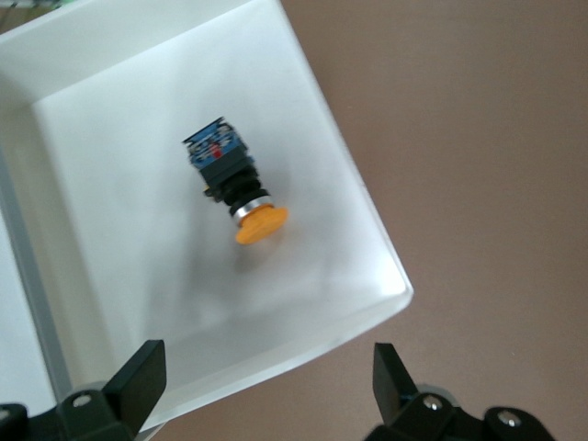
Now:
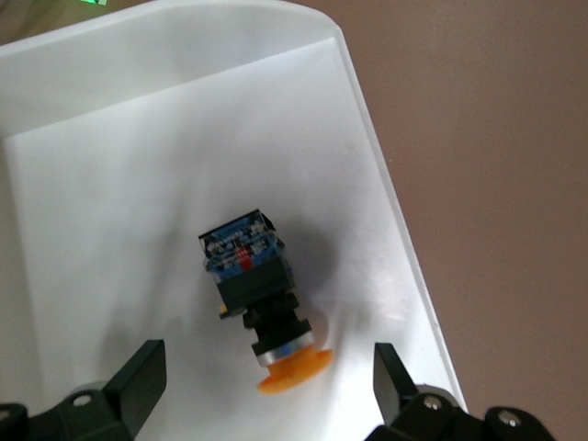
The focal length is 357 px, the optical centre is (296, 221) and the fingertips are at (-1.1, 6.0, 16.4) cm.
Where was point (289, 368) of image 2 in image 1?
[256, 220]
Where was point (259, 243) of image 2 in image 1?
[225, 139]
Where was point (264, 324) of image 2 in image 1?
[235, 194]
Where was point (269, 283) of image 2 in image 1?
[235, 164]
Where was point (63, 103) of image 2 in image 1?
[74, 66]
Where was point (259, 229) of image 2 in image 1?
[225, 129]
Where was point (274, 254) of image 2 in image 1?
[236, 144]
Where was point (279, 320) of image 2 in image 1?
[246, 189]
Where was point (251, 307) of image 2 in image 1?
[224, 183]
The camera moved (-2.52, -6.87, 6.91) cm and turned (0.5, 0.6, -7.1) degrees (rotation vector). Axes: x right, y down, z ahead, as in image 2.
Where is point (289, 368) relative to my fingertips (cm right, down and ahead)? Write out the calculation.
Match in image 1: (256, 220)
Lens distortion: small
Corrected for the turn = (256, 220) rotated by (-0.5, -0.6, 7.1) degrees = (252, 218)
Disparity in y = 218 - 368 = -150 px
Pixels from centre = 218 - 221 = -3 px
Depth = (focal length * move down - pixels from centre * move ahead) / disparity = (357 * (-6.87) - (-3) * 6.91) / (-150) = (-2452.59 - (-20.73)) / (-150) = -2431.86 / (-150) = 16.2 cm
Right of the camera = (x - centre x) * depth / focal length = (289 - 296) * 16.2 / 357 = -0.3 cm
Down from the camera = (y - centre y) * depth / focal length = (368 - 221) * 16.2 / 357 = 6.7 cm
Offset = (right, down, depth) - fingertips = (-0.3, 6.7, 16.2) - (-1.1, 6.0, 16.4) = (0.8, 0.7, -0.2) cm
Would closing now pinch that exact spot? yes
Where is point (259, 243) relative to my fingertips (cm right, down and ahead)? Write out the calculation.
Match in image 1: (225, 139)
Lens distortion: small
Corrected for the turn = (225, 139) rotated by (-0.5, -0.6, 7.1) degrees = (232, 134)
Disparity in y = 134 - 243 = -109 px
Pixels from centre = 134 - 221 = -87 px
Depth = (focal length * move down - pixels from centre * move ahead) / disparity = (357 * (-6.87) - (-87) * 6.91) / (-109) = (-2452.59 - (-601.17)) / (-109) = -1851.42 / (-109) = 17.0 cm
Right of the camera = (x - centre x) * depth / focal length = (259 - 296) * 17.0 / 357 = -1.8 cm
Down from the camera = (y - centre y) * depth / focal length = (243 - 221) * 17.0 / 357 = 1.0 cm
Offset = (right, down, depth) - fingertips = (-1.8, 1.0, 17.0) - (-1.1, 6.0, 16.4) = (-0.7, -5.0, 0.6) cm
Would closing now pinch that exact spot? no
